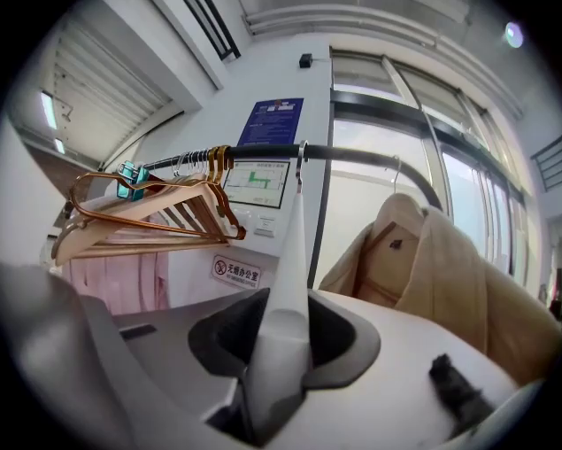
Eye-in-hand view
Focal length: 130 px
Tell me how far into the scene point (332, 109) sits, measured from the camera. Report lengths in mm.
872 mm
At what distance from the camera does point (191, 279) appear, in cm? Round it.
61 cm
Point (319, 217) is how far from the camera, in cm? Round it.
49 cm
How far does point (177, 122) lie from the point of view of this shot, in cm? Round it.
97 cm
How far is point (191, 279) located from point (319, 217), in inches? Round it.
28 in
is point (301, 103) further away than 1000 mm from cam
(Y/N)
N
